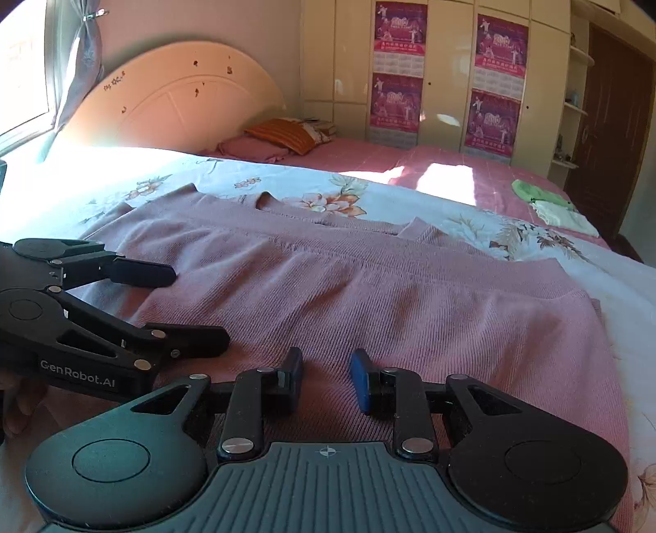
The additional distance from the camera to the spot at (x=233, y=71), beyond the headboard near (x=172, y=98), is 284 mm.
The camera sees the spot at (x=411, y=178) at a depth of 1090 mm.
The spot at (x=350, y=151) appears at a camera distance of 1624 mm.
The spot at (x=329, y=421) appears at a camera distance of 125 mm.
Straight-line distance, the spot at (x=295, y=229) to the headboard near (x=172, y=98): 1342 mm.
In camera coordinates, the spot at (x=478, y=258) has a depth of 242 mm.
